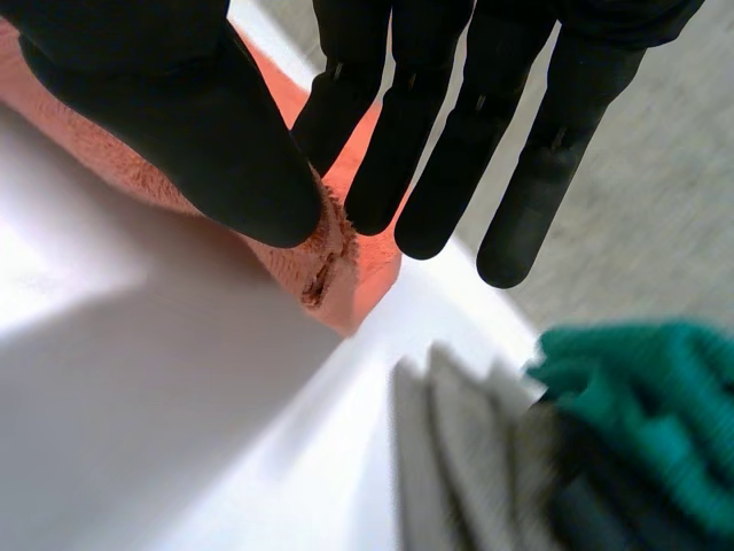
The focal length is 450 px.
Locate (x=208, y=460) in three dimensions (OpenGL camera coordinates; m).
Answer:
(-0.059, -0.072, -0.171)

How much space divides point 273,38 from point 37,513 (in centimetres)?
59.9

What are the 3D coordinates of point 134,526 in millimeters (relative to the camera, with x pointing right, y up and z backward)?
(-71, -80, -140)

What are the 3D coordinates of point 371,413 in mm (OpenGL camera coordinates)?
(5, -80, -256)

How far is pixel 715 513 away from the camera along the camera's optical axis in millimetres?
186

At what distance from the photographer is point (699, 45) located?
18.79 inches

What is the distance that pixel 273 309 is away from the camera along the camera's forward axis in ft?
0.82

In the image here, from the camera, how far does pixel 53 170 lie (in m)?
0.20

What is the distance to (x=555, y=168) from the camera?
0.380 ft

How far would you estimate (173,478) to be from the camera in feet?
0.52

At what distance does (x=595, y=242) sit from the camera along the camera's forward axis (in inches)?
22.67

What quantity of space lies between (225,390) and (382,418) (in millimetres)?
102

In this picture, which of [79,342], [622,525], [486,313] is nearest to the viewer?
[79,342]

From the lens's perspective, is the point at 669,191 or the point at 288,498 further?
the point at 669,191

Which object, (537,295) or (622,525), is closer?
(622,525)

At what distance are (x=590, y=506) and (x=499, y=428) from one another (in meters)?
0.09

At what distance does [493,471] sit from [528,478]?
19mm

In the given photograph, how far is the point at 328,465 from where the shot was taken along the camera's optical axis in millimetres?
212

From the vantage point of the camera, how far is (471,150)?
5.01 inches

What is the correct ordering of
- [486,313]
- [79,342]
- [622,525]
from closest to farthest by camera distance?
[79,342] < [622,525] < [486,313]

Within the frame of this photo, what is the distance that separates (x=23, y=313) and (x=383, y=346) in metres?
0.21

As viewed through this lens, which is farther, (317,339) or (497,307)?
(497,307)

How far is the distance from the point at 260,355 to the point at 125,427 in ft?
0.25
